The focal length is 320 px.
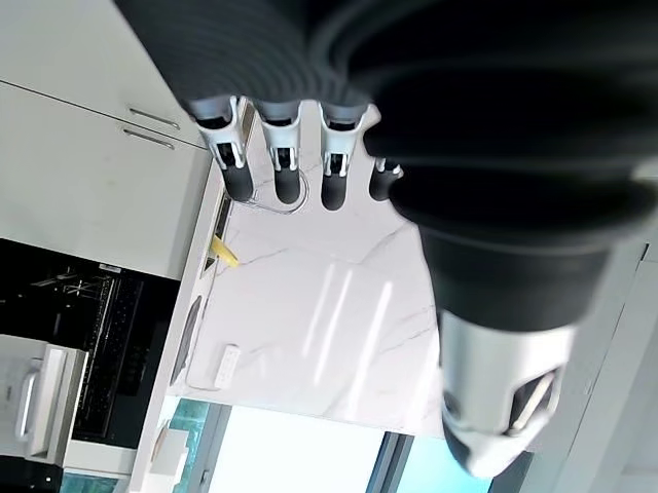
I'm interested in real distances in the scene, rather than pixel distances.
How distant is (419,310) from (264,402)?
0.842 metres

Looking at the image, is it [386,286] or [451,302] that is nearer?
[451,302]

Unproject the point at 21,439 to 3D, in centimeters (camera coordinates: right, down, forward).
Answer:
(-63.1, 35.5, 64.0)

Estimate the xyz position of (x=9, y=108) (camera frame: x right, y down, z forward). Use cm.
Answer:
(-74.8, -36.6, 73.1)

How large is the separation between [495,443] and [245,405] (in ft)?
5.052

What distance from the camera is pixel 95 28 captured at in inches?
29.48

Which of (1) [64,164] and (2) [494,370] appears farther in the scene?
(1) [64,164]

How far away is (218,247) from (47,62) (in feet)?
1.898

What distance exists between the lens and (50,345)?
0.637 metres

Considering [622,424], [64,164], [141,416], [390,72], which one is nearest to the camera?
[390,72]

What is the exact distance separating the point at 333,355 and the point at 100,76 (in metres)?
1.271

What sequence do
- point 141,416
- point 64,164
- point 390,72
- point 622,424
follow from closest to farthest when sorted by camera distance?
point 390,72
point 64,164
point 141,416
point 622,424

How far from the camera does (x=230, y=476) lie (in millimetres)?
1817

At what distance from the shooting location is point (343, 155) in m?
0.154

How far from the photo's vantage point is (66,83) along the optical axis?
752mm

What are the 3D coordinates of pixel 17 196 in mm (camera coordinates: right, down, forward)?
(-750, -165, 761)

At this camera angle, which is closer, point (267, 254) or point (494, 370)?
point (494, 370)

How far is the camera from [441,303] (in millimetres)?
75

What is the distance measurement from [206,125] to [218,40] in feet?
0.216

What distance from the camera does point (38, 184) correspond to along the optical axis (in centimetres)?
76.8

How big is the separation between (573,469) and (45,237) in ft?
7.195

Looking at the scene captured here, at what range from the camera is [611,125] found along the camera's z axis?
4.4 centimetres

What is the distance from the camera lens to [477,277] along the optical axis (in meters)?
0.061
